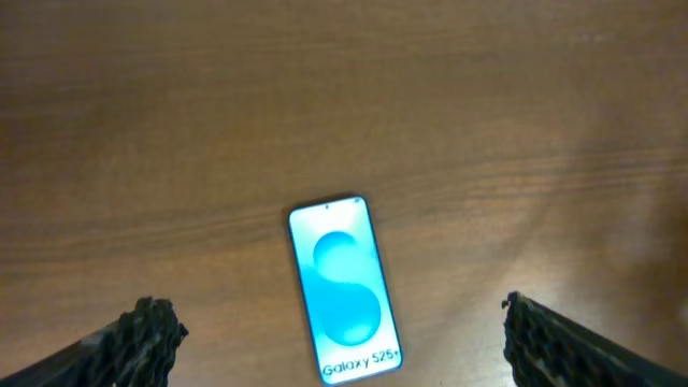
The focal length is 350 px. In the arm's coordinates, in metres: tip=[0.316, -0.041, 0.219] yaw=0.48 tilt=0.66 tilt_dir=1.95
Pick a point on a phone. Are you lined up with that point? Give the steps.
Phone: pixel (355, 334)
Going straight down, the gripper lands at: (322, 279)
Gap right in the picture ≈ 0.031 m
Gap up in the picture ≈ -0.047 m
Picture right, in the arm's axes = (cos(yaw), sin(yaw)) = (cos(0.48), sin(0.48)) = (0.887, 0.462)
Picture up, in the arm's axes = (-sin(yaw), cos(yaw)) = (-0.462, 0.887)
Move = gap right × picture right + gap up × picture up = 0.031 × (0.887, 0.462) + (-0.047) × (-0.462, 0.887) = (0.049, -0.027) m
Target = tip + move = (0.316, -0.041) + (0.049, -0.027) = (0.365, -0.068) m
Distance to move = √(0.049² + (-0.027)²) = 0.056 m
Lined up (within 0.02 m)? 0.056 ≥ 0.02, so no
